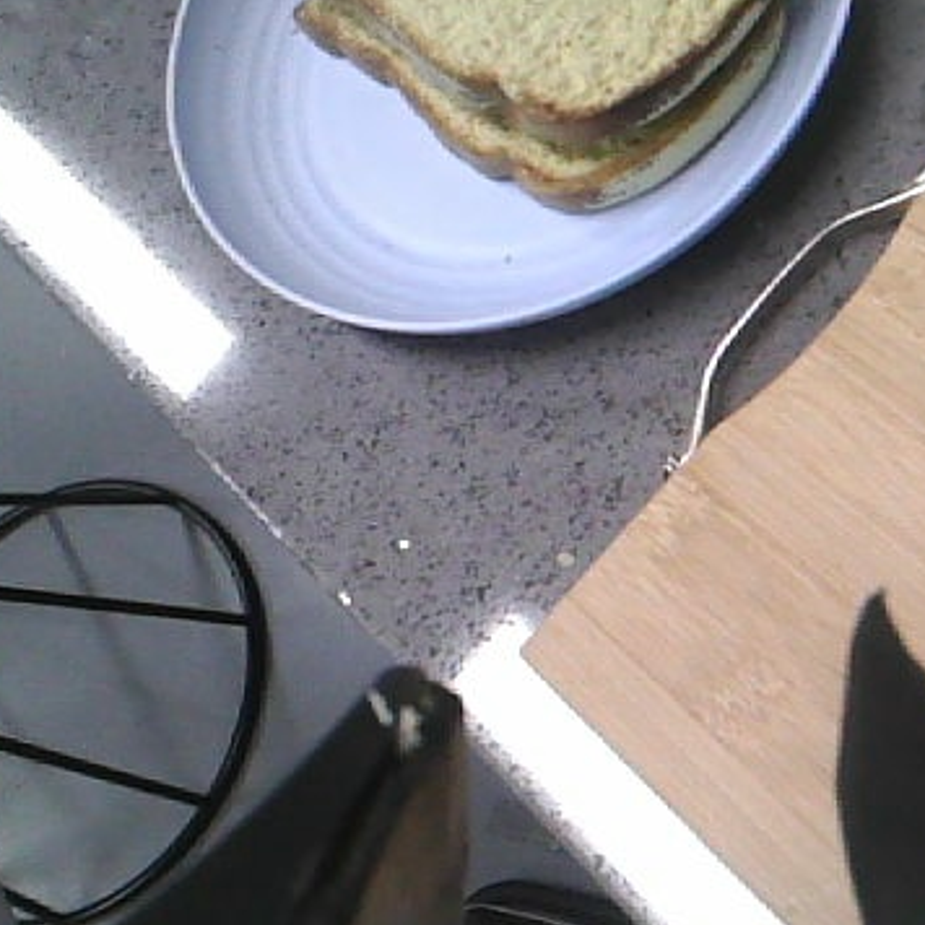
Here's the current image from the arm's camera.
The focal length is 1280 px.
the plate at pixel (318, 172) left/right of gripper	left
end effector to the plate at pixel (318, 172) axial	33 cm
